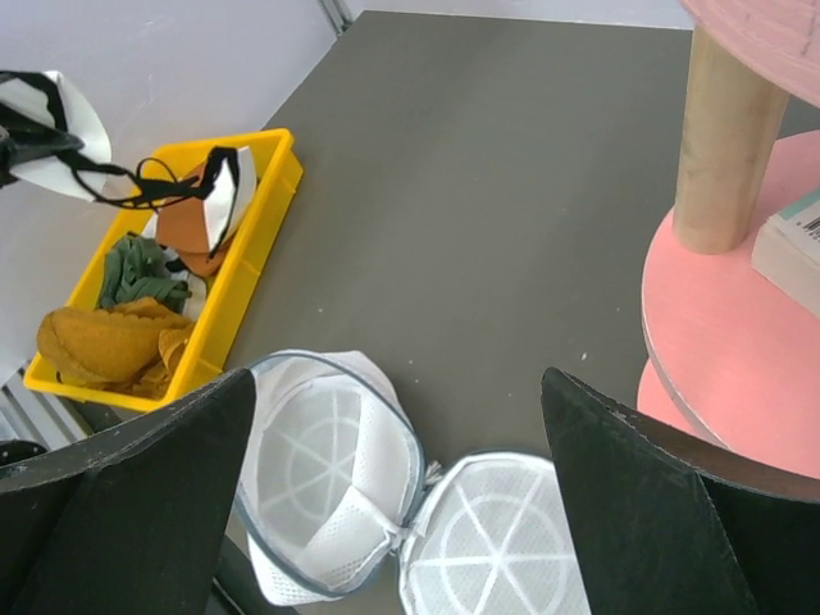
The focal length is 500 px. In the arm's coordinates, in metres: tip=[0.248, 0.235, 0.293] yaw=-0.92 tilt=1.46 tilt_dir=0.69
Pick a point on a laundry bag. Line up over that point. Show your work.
Laundry bag: at (326, 413)
Spot straight below the gripper: (530, 530)
Gap right in the picture ≈ -0.163 m
Gap up in the picture ≈ 0.104 m
Picture right, in the arm's axes = (cos(yaw), sin(yaw)) = (cos(-0.92), sin(-0.92)) = (0.606, -0.796)
Picture up, in the arm's axes = (-sin(yaw), cos(yaw)) = (0.796, 0.606)
Move = gap right * picture right + gap up * picture up = -0.163 * (0.606, -0.796) + 0.104 * (0.796, 0.606) = (-0.016, 0.193) m
Target = tip + move = (0.248, 0.235) + (-0.016, 0.193) = (0.232, 0.428) m
Length of the move = sqrt((-0.016)^2 + 0.193^2) = 0.194 m
Lined up before the move (within 0.02 m)? 0.194 >= 0.02, so no
